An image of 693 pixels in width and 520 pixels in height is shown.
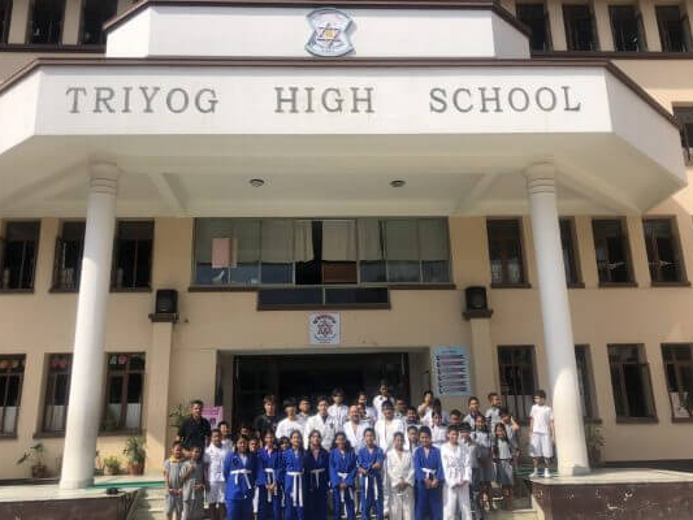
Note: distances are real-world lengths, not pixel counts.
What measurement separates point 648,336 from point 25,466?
14.2 meters

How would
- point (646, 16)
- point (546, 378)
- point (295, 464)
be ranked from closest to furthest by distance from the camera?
1. point (295, 464)
2. point (546, 378)
3. point (646, 16)

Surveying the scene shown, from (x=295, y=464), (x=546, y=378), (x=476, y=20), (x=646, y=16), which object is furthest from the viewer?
(x=646, y=16)

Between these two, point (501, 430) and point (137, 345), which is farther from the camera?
point (137, 345)

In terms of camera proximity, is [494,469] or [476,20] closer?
[494,469]

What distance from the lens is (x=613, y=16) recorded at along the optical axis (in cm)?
1664

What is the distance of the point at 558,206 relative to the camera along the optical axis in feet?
47.0

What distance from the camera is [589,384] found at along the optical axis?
551 inches

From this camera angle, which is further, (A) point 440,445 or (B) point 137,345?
(B) point 137,345

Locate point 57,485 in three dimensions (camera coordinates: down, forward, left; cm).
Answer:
(396, 1048, 507)

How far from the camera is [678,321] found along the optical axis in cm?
1427

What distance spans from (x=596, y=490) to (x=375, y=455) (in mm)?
3324

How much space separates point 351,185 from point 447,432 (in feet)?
19.9

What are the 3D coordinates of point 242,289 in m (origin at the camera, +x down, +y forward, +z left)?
(0.68, 13.86, 2.41)

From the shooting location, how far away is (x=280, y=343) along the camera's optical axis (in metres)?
13.6

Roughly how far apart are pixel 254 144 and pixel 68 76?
318 cm

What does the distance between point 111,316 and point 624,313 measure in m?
12.0

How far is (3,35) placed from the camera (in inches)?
606

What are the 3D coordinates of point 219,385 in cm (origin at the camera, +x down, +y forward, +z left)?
(289, 1377, 294)

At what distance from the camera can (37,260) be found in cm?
1376

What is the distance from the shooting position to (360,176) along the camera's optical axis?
41.0ft

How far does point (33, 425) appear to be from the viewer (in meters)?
12.7

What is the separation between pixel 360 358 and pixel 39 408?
722 centimetres
